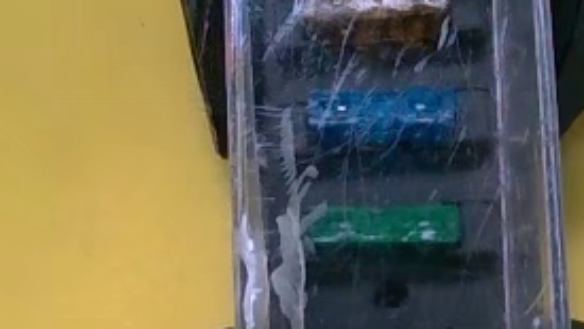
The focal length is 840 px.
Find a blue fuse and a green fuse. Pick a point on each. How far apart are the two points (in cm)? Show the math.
Blue fuse: pixel (376, 119), depth ~ 9.6 cm
Green fuse: pixel (345, 226), depth ~ 9.5 cm
Gap across the image ~ 1.3 cm
Depth gap = 9.6 - 9.5 = 0.1 cm
Straight-line distance = sqrt(gap across the image**2 + depth gap**2) = sqrt(1.3**2 + 0.1**2) = 1.3 cm
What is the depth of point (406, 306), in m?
0.09
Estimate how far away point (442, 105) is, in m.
0.10
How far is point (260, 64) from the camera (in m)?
0.10
